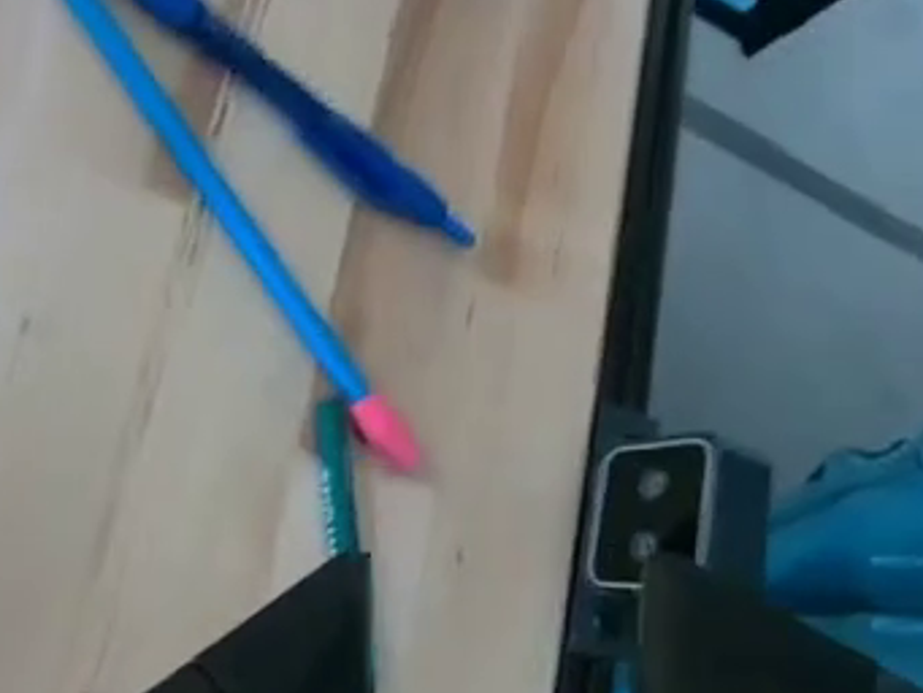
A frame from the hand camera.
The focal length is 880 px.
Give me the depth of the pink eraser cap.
approx. 244 millimetres
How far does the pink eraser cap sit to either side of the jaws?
left 26 millimetres
